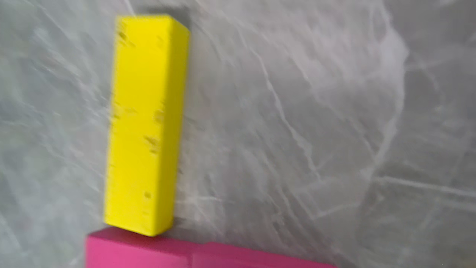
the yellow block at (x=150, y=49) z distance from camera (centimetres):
10.9
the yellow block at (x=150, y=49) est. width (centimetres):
3.1
